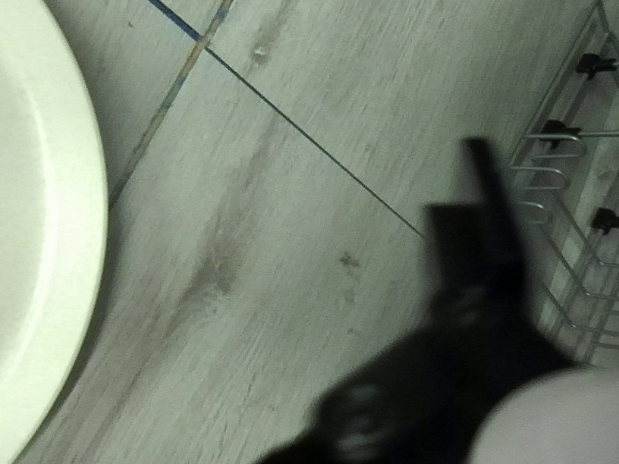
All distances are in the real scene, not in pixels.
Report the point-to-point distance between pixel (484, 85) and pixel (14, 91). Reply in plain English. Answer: About 29.3 cm, straight-line.
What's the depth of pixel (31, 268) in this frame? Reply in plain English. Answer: Roughly 31.7 cm.
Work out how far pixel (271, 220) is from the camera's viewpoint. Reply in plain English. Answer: Somewhere near 39.7 cm.
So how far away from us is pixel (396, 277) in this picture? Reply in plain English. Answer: Pixel (396, 277) sits about 45.1 cm away.
